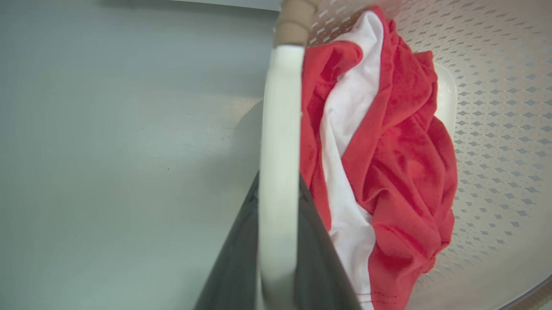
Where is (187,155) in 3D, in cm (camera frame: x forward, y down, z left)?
(19.6, -0.8, 8.4)

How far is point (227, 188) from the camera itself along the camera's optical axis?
21.2 centimetres

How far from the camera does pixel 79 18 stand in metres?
0.155

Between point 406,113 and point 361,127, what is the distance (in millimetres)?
38

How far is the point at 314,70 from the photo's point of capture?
0.110 meters

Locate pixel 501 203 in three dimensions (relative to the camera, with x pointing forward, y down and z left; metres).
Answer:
(0.208, 0.042, -0.233)

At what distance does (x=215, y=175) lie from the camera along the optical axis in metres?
0.207

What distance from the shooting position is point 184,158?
19.6cm

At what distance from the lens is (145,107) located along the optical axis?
181 mm

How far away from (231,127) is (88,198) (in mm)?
142

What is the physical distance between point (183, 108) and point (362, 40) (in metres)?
0.152

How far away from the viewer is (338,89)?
0.121 metres

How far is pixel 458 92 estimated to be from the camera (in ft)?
0.751

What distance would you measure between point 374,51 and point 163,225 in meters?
0.224

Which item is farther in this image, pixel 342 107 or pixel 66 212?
pixel 66 212

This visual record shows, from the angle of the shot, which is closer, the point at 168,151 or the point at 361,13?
the point at 361,13

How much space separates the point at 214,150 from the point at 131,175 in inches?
3.00

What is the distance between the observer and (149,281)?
204 mm

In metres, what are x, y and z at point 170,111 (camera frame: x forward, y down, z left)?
(0.187, -0.047, 0.095)

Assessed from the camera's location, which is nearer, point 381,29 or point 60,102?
point 381,29

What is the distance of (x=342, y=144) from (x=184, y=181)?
15.0 centimetres
